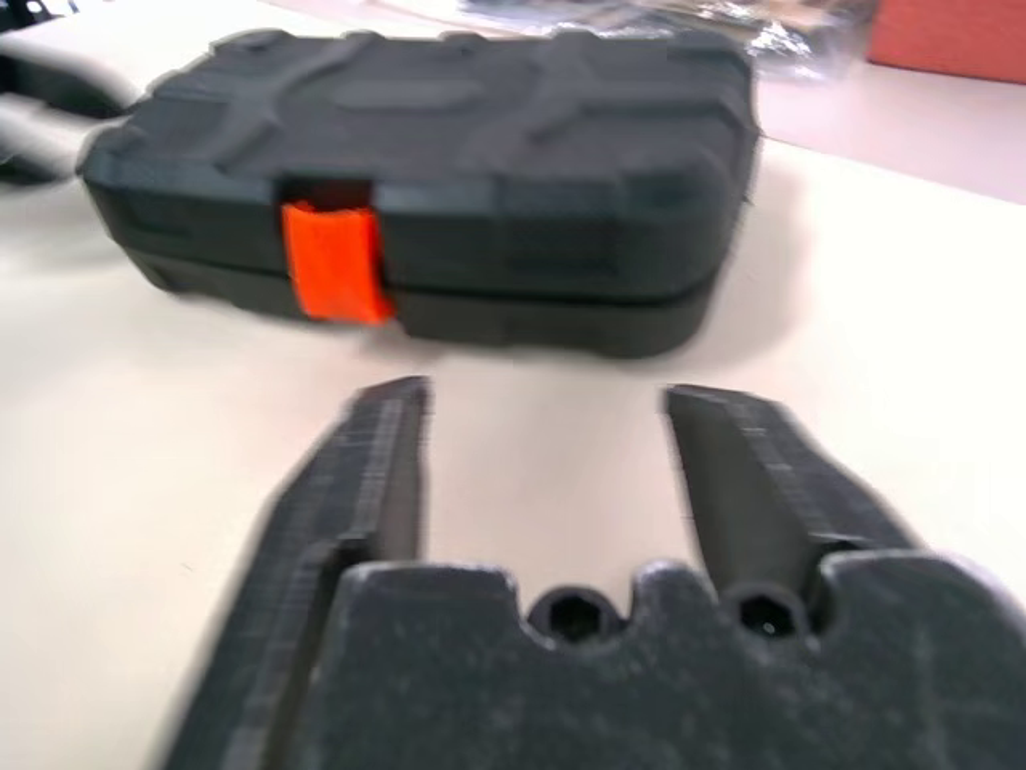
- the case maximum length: 0.218 metres
